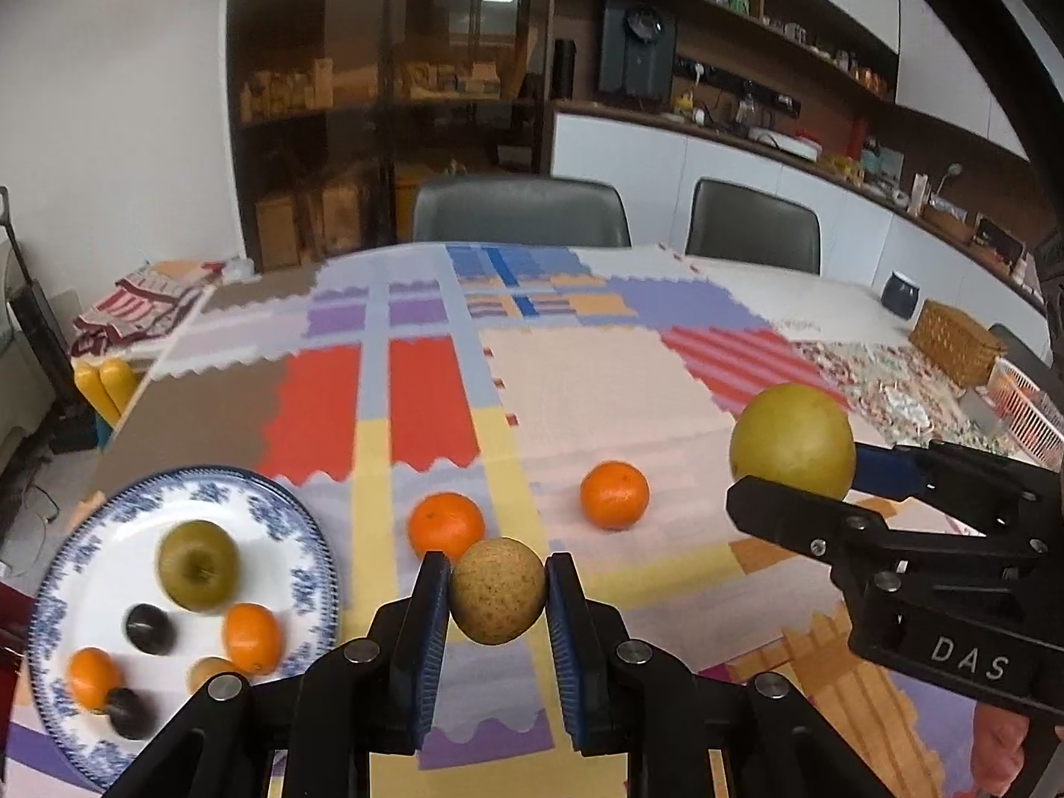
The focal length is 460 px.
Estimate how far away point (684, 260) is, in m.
0.681
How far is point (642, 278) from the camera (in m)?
0.591
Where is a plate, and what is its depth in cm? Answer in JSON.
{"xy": [271, 540], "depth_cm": 23.9}
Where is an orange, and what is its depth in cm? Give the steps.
Position in the image: (616, 493)
Opposite edges: (580, 495), (649, 495)
Span in pixels = 649 - 580 = 69 px
True span ≈ 4.0 cm
Distance = focal length × true span / span in pixels = 460 × 4.0 / 69 = 26.7 cm
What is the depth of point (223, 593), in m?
0.195
